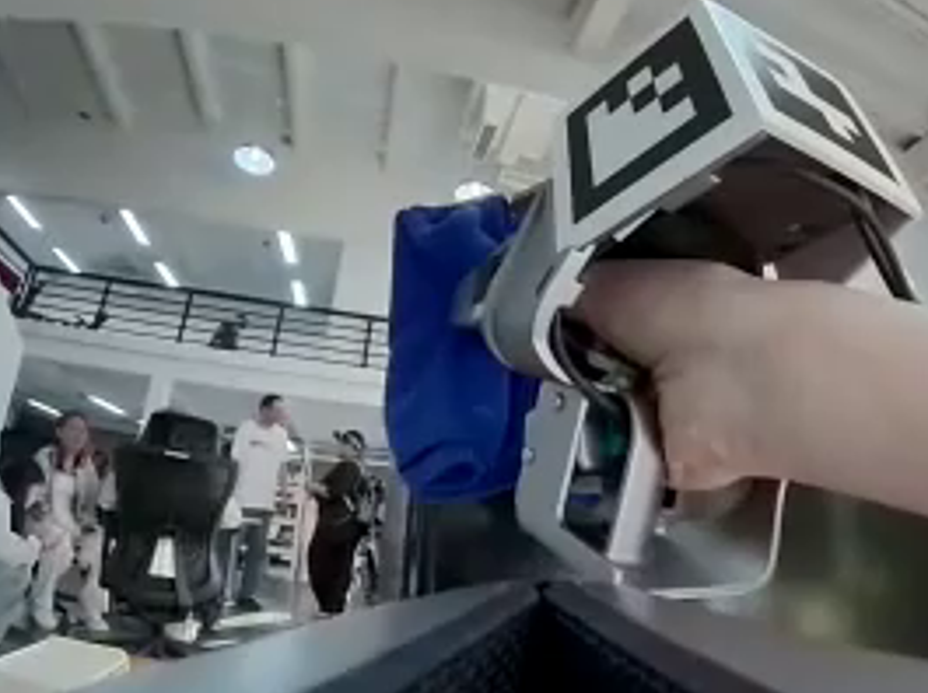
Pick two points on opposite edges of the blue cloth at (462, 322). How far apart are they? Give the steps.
Physical size: about 14.1 cm
Endpoints: (462, 204), (462, 498)
Size in the image = 498 - 204 = 294 px
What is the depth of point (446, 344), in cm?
24.5
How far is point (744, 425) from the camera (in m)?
0.133
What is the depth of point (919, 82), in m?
2.077
